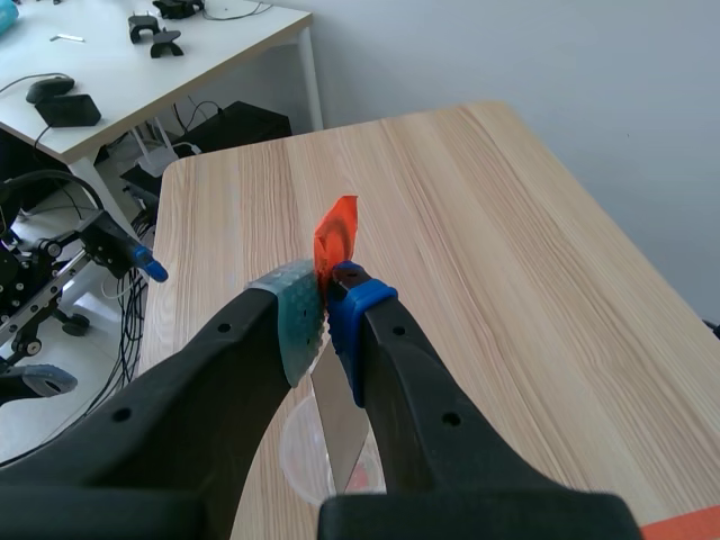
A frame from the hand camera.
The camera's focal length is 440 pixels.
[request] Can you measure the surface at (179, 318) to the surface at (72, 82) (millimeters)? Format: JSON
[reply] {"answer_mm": 711}
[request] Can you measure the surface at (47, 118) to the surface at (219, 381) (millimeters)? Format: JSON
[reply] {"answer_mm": 968}
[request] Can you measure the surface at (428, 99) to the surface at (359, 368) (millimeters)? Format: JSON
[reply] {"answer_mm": 1050}
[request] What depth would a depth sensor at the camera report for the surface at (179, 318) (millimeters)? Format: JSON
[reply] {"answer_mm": 516}
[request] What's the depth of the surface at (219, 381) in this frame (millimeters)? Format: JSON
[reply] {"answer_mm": 79}
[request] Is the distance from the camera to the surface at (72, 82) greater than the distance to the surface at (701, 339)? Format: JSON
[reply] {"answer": true}
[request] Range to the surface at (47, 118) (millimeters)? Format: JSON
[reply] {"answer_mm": 805}
